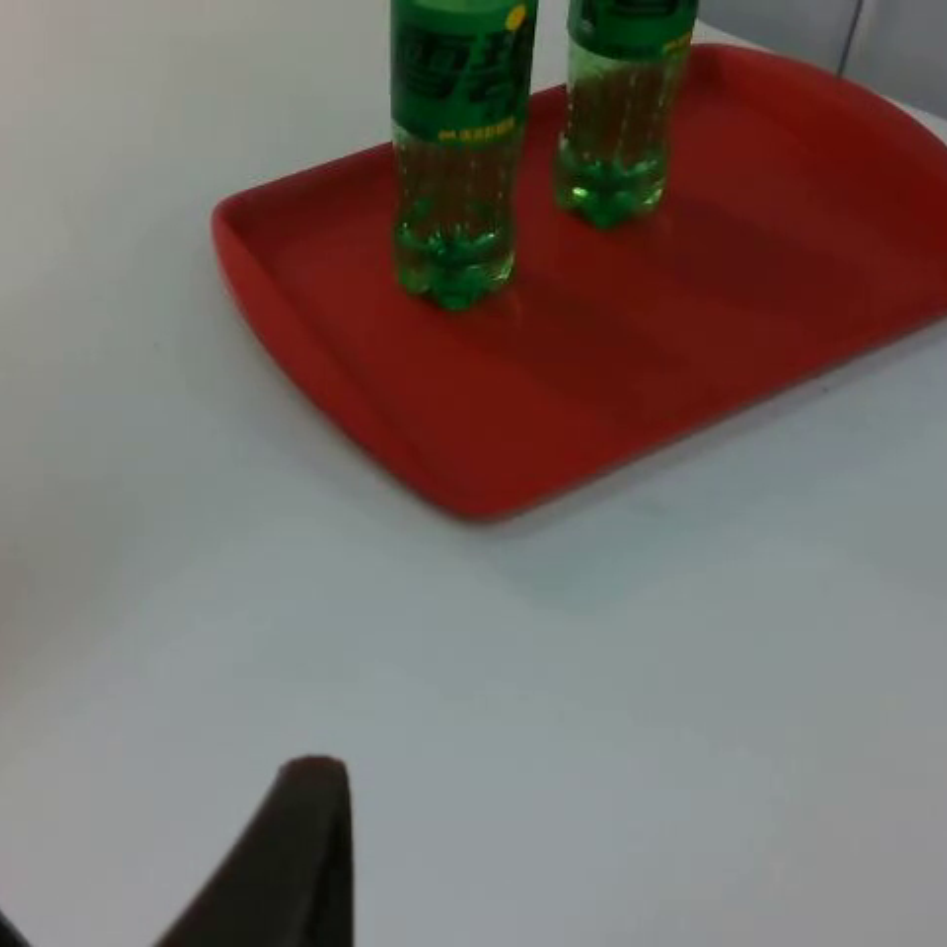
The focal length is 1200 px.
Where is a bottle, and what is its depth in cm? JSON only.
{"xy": [460, 50], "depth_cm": 49.2}
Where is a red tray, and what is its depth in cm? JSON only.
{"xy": [821, 227], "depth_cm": 64.6}
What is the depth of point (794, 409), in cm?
55.9
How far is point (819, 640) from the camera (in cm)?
47.5
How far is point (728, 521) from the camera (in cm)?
51.4
